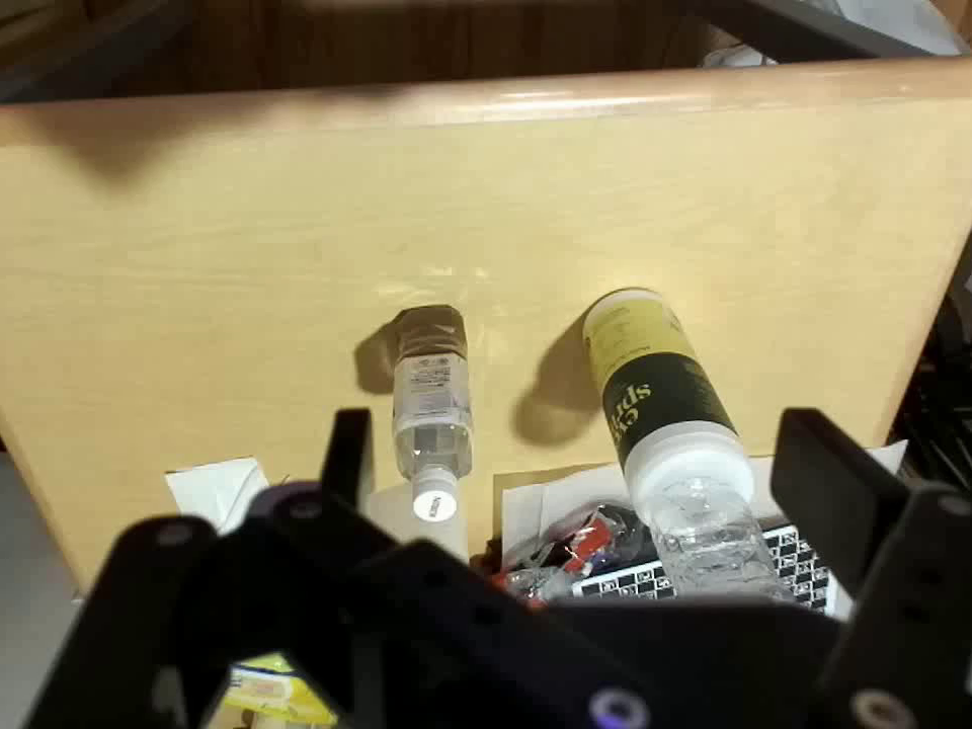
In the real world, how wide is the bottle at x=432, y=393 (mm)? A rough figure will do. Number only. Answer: 56
